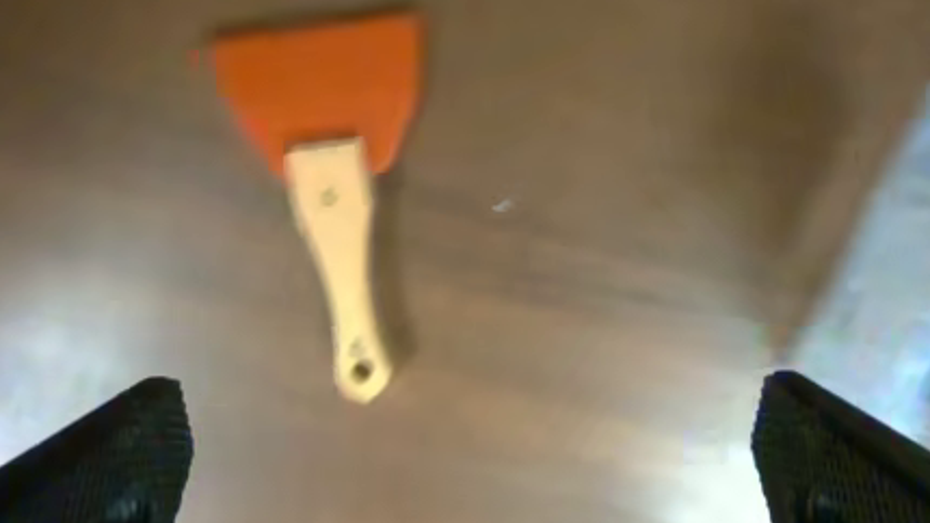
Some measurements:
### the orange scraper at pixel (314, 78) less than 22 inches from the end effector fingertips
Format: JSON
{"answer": true}

